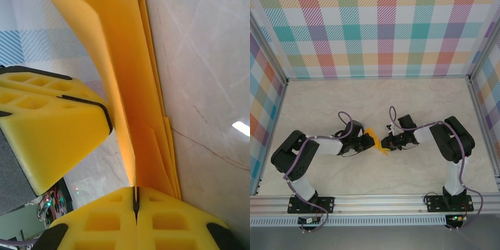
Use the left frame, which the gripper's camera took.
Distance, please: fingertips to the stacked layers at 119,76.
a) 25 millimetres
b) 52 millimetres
b)
